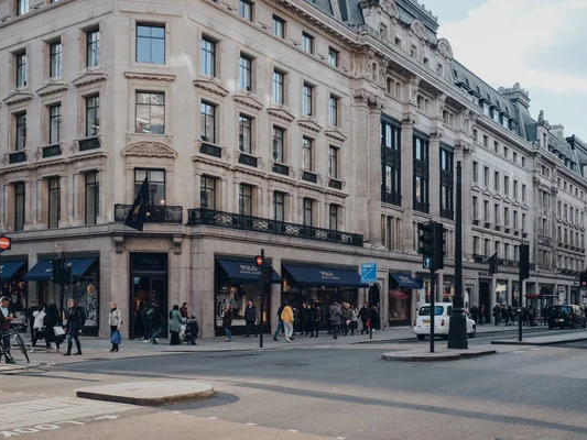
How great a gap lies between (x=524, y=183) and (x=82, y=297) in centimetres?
5673

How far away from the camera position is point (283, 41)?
133ft

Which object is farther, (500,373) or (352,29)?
(352,29)

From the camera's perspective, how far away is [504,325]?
57795 mm

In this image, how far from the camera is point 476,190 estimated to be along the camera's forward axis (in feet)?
218

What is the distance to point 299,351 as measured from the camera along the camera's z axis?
2536cm

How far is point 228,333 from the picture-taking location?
105ft

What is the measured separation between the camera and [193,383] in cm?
1343

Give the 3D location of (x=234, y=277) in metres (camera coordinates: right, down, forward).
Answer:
(-2.69, 2.62, 34.05)

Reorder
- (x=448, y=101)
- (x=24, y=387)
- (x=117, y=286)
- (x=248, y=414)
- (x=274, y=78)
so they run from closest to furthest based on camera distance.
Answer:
(x=248, y=414) → (x=24, y=387) → (x=117, y=286) → (x=274, y=78) → (x=448, y=101)

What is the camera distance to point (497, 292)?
69.9m

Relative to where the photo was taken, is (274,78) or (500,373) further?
(274,78)

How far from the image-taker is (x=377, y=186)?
159 feet

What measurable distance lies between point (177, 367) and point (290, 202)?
22.8m

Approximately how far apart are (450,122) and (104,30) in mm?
35353

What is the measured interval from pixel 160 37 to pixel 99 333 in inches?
531

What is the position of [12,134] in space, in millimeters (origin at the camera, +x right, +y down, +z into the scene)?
(-14228, -4325, 38308)

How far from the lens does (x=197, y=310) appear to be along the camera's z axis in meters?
33.4

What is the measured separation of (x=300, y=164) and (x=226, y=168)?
6.71 m

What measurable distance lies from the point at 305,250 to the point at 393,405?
2928 centimetres

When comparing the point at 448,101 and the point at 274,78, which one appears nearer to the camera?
the point at 274,78

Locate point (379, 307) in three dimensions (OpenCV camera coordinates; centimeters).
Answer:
(554, 564, 4832)

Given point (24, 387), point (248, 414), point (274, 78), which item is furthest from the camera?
point (274, 78)
